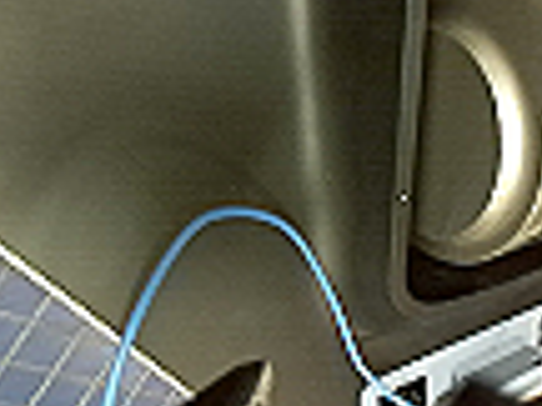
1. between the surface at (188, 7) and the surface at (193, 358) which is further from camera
the surface at (193, 358)
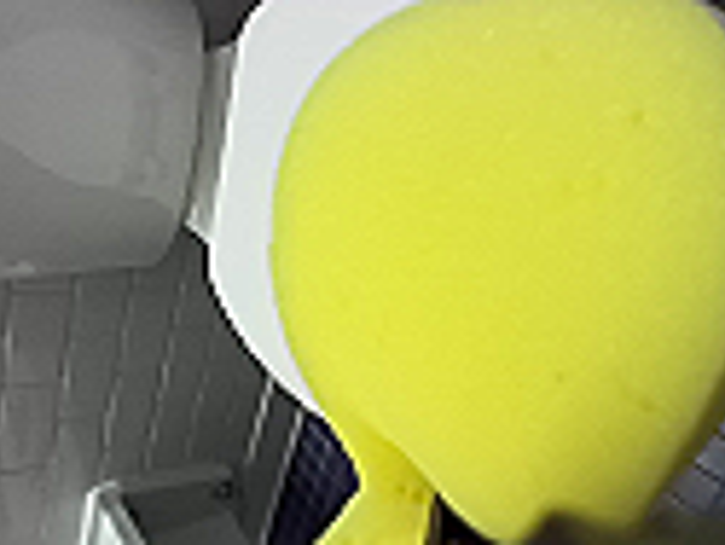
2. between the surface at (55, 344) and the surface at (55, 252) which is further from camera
the surface at (55, 344)
